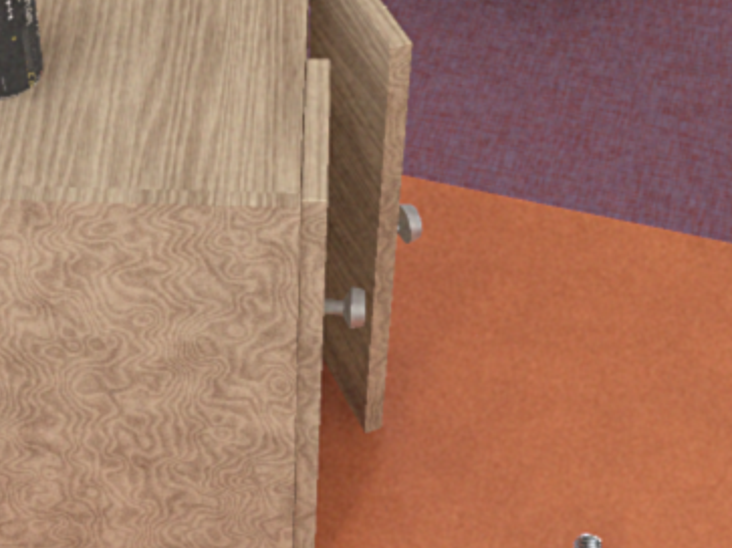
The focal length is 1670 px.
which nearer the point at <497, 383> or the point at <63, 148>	the point at <63, 148>
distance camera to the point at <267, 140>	93.6 centimetres
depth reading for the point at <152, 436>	103.4 centimetres
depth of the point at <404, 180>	146.3 centimetres
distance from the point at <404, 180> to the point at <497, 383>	24.3 centimetres
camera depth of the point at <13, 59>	93.0 centimetres
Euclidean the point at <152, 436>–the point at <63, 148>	20.7 centimetres
